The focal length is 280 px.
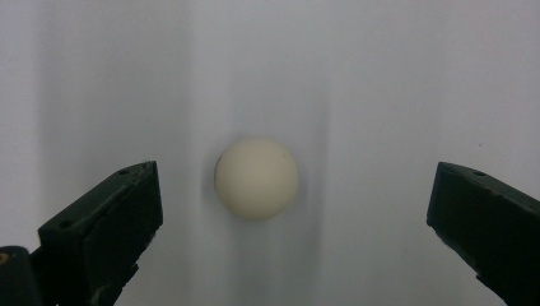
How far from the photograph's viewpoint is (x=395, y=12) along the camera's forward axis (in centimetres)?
14.9

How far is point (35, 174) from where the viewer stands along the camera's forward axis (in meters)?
0.156

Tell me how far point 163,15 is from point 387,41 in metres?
0.123

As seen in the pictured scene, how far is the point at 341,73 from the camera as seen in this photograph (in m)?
0.152

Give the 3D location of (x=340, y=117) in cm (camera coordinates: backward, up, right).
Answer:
(-15.4, 2.0, 3.9)

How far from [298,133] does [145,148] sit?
8.6cm

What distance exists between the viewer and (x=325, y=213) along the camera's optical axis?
15.9 cm

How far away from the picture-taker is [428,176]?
15.7cm

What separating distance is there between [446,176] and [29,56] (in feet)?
0.663

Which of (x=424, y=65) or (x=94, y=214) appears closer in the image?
(x=94, y=214)

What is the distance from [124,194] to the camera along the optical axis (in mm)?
70

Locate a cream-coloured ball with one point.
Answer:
(256, 177)

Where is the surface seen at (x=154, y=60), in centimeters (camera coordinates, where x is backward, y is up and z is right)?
(-15.0, 5.1, -6.3)

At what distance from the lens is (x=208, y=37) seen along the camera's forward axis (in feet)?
0.491

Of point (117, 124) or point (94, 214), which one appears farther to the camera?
point (117, 124)

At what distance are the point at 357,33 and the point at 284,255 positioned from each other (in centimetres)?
13.1

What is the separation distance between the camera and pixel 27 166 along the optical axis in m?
0.155
